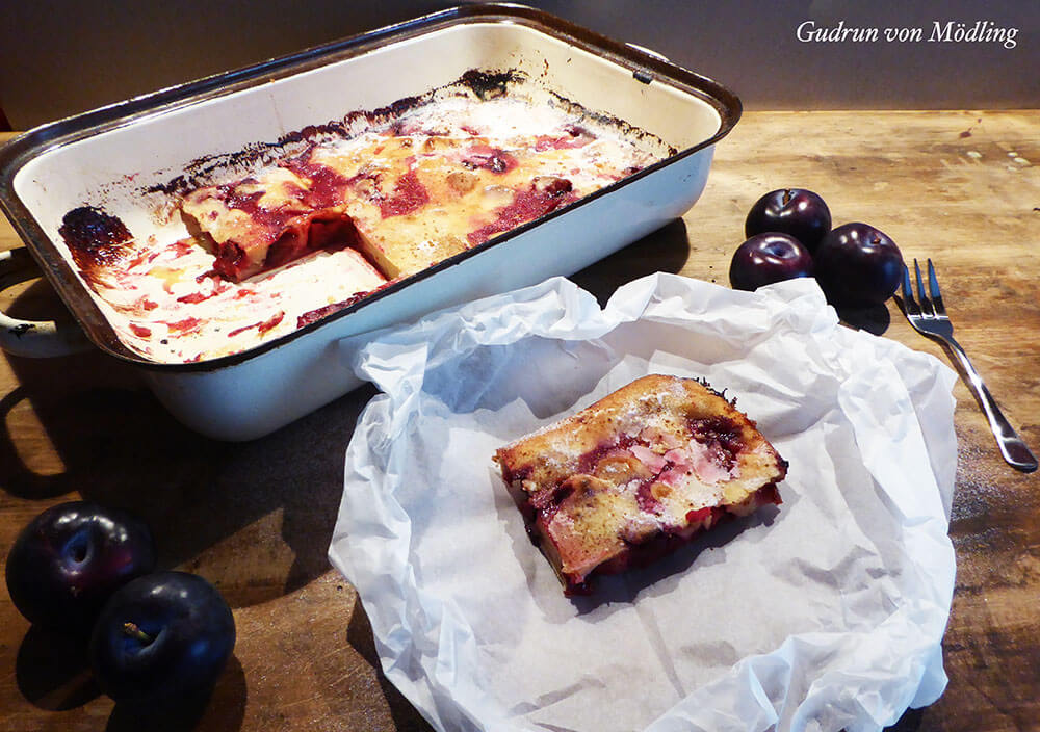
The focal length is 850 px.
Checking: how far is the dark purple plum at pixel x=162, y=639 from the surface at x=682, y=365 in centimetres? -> 26.2
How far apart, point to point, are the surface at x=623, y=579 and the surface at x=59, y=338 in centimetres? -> 25.6
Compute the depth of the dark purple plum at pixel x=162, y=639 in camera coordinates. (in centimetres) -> 29.9
